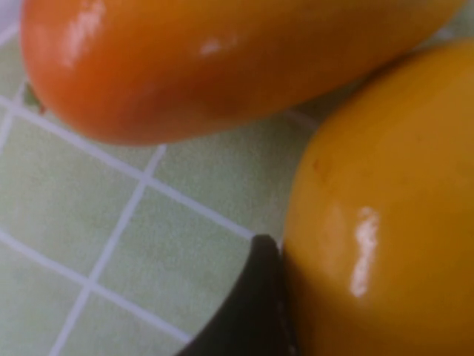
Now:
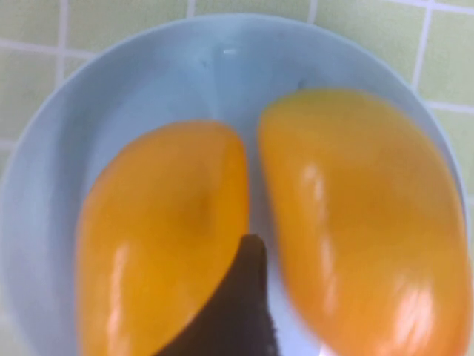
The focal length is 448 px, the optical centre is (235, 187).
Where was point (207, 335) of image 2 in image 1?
on the gripper
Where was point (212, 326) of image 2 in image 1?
on the gripper
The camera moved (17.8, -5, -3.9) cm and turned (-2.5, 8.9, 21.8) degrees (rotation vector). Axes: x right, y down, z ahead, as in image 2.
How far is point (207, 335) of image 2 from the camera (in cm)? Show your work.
In image 1: it moves with the camera, so can't triangulate
Estimated depth ≈ 7.2 cm
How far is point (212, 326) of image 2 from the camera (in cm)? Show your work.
In image 1: it moves with the camera, so can't triangulate
Estimated depth ≈ 7.5 cm
